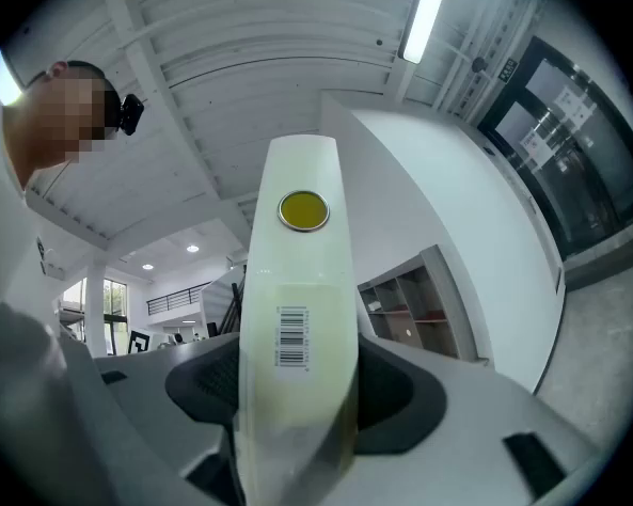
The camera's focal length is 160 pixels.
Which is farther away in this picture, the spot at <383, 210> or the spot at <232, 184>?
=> the spot at <232, 184>
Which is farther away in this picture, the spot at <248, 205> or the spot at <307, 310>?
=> the spot at <248, 205>
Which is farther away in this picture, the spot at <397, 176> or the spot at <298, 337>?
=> the spot at <397, 176>
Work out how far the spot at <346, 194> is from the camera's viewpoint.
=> 146.9 cm
